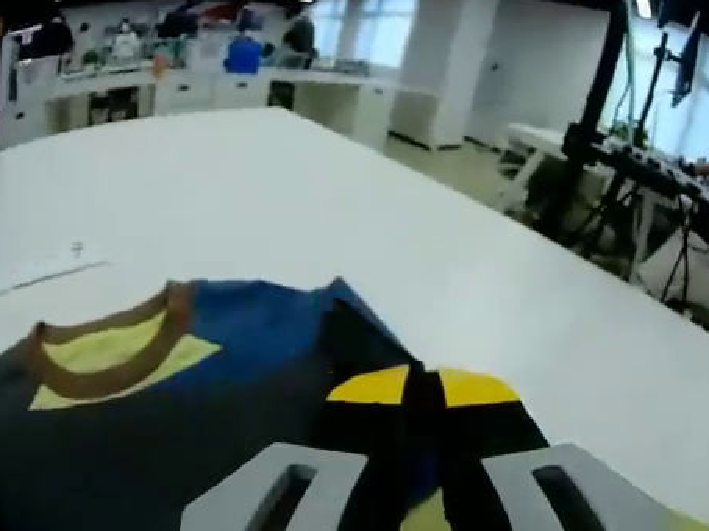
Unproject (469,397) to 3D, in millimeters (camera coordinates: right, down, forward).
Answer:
(31, 39, 87)

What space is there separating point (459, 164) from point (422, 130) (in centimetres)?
65.8

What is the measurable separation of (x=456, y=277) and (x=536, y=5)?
479.3cm

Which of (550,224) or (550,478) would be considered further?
(550,224)

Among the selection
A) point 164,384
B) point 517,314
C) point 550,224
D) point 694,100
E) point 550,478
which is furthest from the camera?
point 694,100

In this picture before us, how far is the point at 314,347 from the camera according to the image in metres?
0.20

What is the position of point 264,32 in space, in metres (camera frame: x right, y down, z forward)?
(-1.588, -3.463, 4.058)

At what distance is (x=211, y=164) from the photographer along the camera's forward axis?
430 mm

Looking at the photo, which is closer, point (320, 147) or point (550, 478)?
point (550, 478)

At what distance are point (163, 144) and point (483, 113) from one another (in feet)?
14.56

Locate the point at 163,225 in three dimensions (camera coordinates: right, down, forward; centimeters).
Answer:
(-19.2, -3.2, 28.8)

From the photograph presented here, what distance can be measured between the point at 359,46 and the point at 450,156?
2.45 m

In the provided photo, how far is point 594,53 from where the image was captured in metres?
2.59

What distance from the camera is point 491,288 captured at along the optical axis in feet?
0.90

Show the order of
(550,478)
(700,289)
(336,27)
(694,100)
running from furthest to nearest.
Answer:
(336,27) → (694,100) → (700,289) → (550,478)

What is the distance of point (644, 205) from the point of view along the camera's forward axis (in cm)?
113.6

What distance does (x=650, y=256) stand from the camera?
0.98 m

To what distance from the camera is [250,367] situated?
0.18 metres

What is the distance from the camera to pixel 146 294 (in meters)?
0.21

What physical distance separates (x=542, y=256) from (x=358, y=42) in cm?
517.4

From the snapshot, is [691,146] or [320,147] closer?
[320,147]

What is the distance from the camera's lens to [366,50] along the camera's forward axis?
4.18 m

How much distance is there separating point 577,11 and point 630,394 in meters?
4.71
